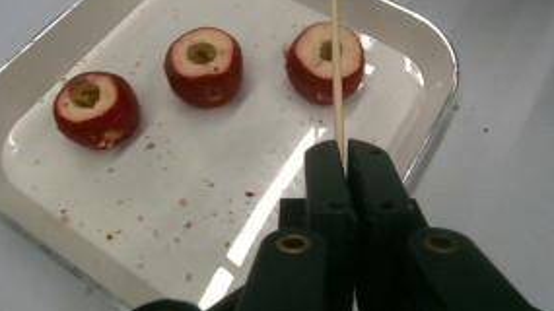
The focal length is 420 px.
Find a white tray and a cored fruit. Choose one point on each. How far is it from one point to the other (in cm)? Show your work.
White tray: pixel (148, 212), depth: about 15.2 cm
Cored fruit: pixel (94, 103), depth: about 15.6 cm
Offset across the image: about 4.5 cm
Depth offset = 15.6 - 15.2 = 0.4 cm
Total distance = sqrt(offset across the image^2 + depth offset^2) = sqrt(4.5^2 + 0.4^2) = 4.5 cm
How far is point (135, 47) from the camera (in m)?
0.183
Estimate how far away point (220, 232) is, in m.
0.150
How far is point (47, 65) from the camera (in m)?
0.170
